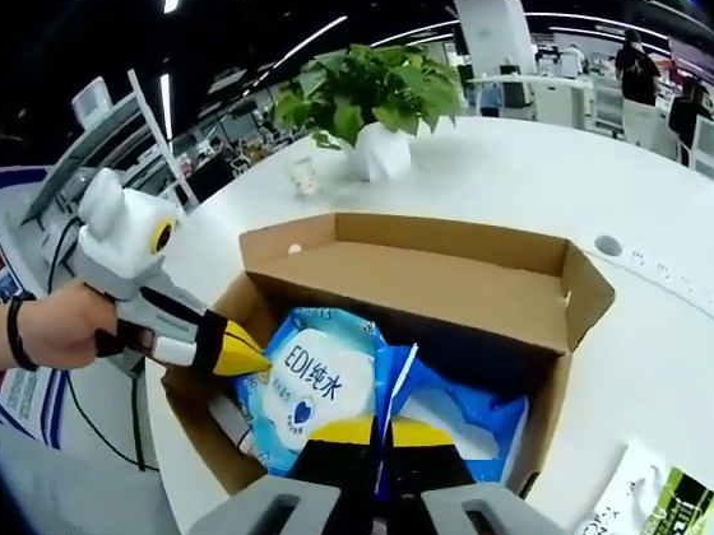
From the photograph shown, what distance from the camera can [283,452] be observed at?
0.428ft

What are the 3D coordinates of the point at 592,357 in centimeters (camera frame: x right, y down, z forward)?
(19.9, 7.3, 15.5)

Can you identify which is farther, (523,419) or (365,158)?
(365,158)

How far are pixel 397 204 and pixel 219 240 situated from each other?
496mm

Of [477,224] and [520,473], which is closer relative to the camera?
[520,473]

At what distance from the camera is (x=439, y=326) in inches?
5.97

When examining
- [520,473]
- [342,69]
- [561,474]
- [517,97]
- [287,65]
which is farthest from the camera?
[287,65]

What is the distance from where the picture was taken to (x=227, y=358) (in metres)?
0.180

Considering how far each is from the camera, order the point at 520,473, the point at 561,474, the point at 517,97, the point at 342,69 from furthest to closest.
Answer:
1. the point at 517,97
2. the point at 342,69
3. the point at 561,474
4. the point at 520,473

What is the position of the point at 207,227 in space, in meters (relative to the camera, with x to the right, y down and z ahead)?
(-0.531, -0.149, 0.845)

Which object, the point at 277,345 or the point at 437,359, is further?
the point at 277,345

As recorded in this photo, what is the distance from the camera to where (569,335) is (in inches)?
4.33

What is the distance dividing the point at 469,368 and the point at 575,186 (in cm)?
40.4

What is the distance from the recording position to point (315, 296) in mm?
218

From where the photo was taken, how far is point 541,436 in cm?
8.0

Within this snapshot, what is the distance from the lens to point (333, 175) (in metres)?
0.702

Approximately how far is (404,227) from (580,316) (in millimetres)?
230

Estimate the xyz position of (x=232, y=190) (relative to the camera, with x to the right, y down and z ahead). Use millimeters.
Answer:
(-593, -372, 1153)

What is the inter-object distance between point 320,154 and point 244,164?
14.693 ft

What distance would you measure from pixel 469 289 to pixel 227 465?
0.228 meters

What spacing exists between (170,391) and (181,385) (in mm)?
20

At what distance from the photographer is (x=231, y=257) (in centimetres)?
54.7

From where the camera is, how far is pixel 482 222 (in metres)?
0.340
